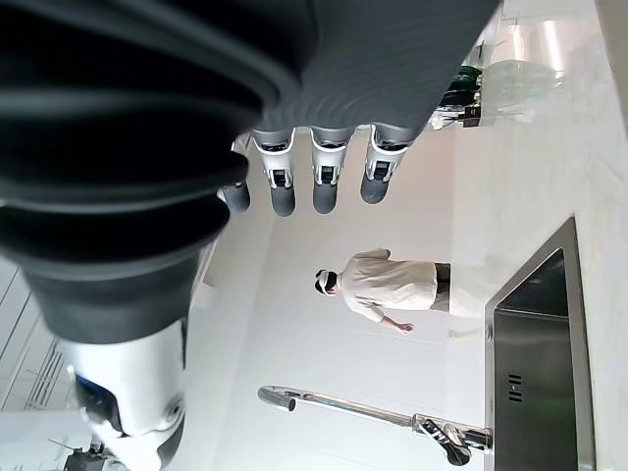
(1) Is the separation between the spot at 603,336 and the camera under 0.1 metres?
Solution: no
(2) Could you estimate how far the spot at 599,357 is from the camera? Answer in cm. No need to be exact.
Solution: 22 centimetres
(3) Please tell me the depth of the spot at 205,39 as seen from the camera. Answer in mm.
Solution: 46 millimetres
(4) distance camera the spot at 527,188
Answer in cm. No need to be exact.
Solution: 43 centimetres
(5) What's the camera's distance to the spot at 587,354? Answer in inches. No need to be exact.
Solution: 9 inches
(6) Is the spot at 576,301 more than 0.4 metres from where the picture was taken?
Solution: no
